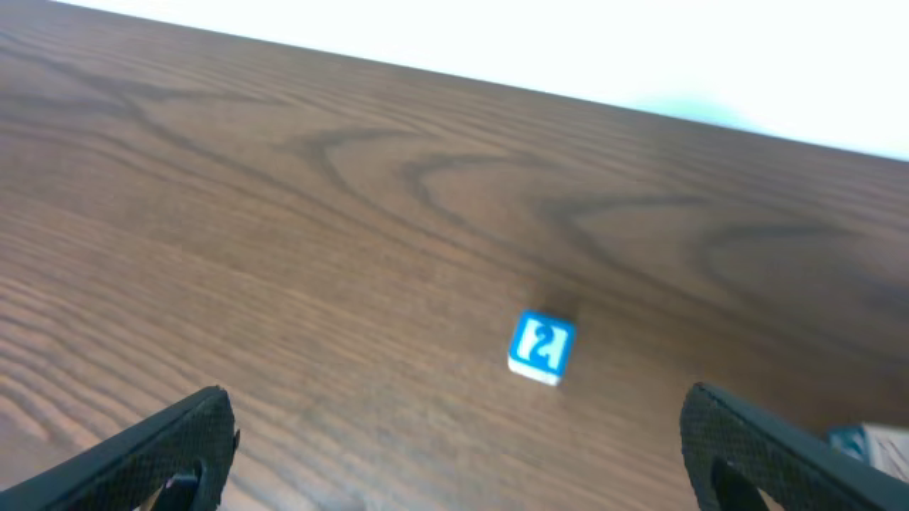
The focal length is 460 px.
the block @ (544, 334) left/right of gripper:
right
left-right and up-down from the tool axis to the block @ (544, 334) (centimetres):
right by 5.0 and down by 7.3
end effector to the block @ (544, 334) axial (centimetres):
13.8
